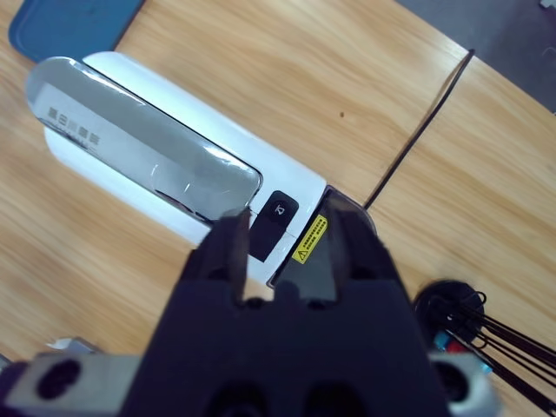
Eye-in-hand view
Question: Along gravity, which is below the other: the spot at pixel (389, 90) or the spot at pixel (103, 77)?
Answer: Of the spot at pixel (389, 90) and the spot at pixel (103, 77), the spot at pixel (389, 90) is lower.

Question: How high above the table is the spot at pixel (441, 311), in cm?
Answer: Relative to the table, the height of the spot at pixel (441, 311) is 1.6 cm.

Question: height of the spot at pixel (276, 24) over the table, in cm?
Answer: The spot at pixel (276, 24) is 0.0 cm above the table.

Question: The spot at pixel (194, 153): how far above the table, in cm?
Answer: The spot at pixel (194, 153) is 22.1 cm above the table.

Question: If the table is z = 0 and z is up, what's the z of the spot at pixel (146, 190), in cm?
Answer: The spot at pixel (146, 190) is 21.5 cm above the table.

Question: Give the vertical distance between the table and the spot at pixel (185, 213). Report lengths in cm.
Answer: The spot at pixel (185, 213) is 21.4 cm above the table.

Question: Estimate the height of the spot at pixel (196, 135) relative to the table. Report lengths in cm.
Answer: Relative to the table, the height of the spot at pixel (196, 135) is 21.8 cm.

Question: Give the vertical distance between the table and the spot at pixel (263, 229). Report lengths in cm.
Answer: The spot at pixel (263, 229) is 22.1 cm above the table.

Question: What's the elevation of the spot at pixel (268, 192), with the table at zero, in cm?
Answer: The spot at pixel (268, 192) is 22.2 cm above the table.

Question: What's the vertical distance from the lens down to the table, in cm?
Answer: The lens's height over the table is 39.3 cm.

